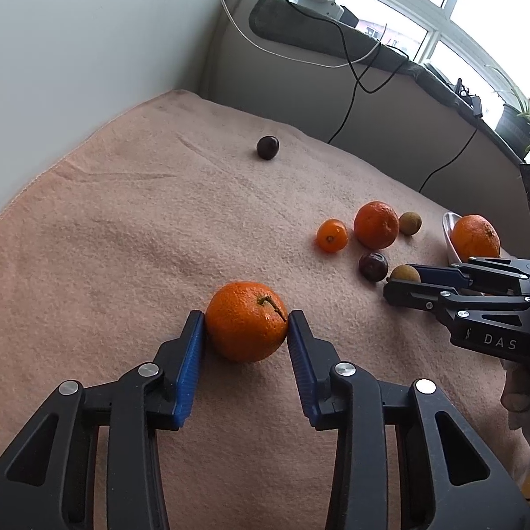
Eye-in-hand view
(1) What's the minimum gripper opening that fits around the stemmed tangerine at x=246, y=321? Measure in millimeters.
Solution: Around 34 mm across.
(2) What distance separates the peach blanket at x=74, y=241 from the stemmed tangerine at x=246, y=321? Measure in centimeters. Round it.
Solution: Roughly 11 cm in a straight line.
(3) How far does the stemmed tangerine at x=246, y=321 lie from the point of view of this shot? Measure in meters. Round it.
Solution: 0.10 m from the camera.
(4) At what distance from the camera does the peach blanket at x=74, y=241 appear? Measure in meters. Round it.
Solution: 0.13 m, roughly.
